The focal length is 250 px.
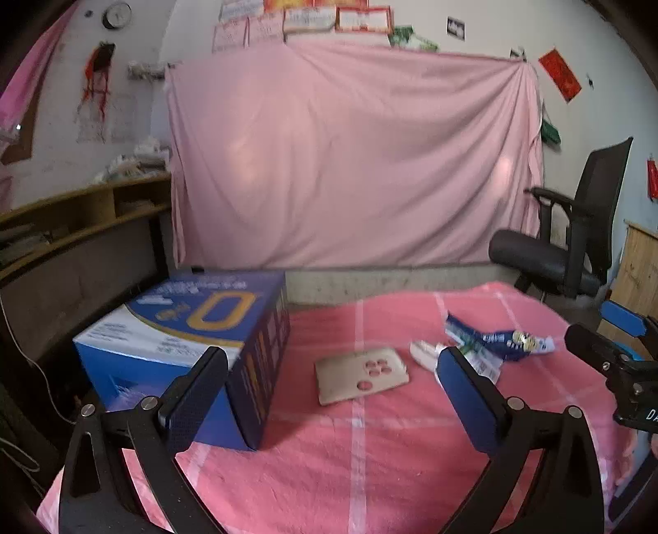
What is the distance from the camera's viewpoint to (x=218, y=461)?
0.12 meters

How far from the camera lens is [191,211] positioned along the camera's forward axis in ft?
3.40

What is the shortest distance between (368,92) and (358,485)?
1208mm

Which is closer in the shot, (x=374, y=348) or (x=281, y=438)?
(x=281, y=438)

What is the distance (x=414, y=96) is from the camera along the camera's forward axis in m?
0.85

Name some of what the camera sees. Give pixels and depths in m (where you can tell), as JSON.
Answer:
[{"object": "pink checked cloth", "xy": [362, 452], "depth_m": 0.132}, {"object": "large blue carton", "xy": [193, 341], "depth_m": 0.125}, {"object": "wooden shelf", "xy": [74, 218]}, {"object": "crumpled blue wrapper", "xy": [499, 339], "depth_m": 0.221}, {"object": "pink sheet", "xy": [353, 156], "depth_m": 0.988}]

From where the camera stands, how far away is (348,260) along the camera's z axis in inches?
45.58

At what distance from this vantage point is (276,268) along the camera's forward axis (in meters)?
1.19

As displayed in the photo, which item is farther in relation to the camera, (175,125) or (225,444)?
(175,125)

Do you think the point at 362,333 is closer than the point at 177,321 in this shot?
No

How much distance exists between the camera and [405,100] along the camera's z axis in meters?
0.87

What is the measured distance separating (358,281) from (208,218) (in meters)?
0.79

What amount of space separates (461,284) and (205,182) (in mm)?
1366

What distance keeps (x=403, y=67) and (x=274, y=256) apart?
42.80 inches

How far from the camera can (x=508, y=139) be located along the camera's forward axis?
844 mm

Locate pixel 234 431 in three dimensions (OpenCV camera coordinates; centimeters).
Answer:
(-5.4, 8.8, 11.7)

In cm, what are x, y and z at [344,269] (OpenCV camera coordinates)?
(6.8, -3.6, 122.2)

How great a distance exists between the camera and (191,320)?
5.94 inches
